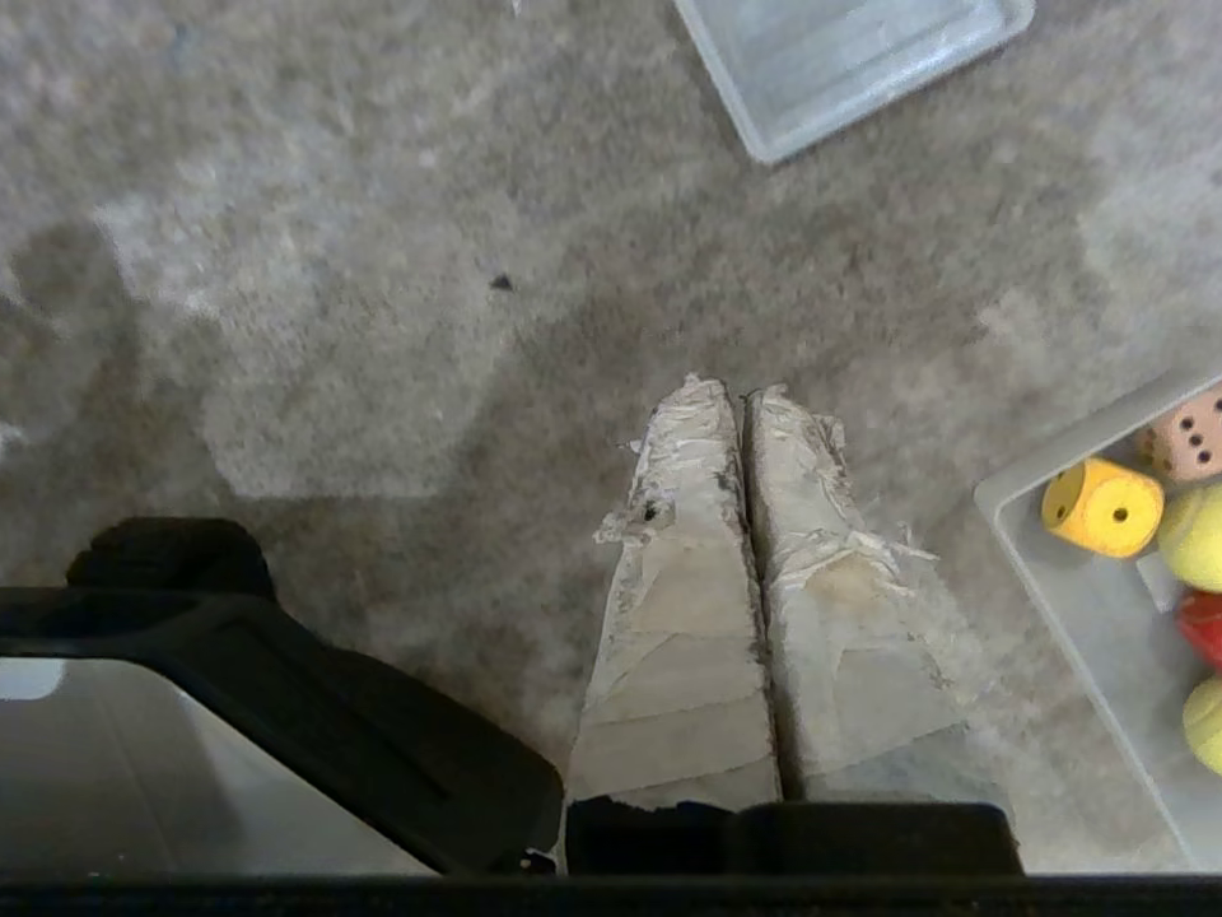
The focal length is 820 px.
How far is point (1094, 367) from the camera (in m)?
0.511
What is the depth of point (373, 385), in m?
0.536
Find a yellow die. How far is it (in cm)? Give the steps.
Pixel: (1101, 501)
Opposite edges: (1087, 547), (1118, 465)
Span in the image = sqrt((1118 - 1087)^2 + (547 - 465)^2) = 88 px
Real span: about 5.1 cm
Depth = focal length * real span / span in the image = 820 * 5.1 / 88 = 47.5 cm
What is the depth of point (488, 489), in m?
0.543
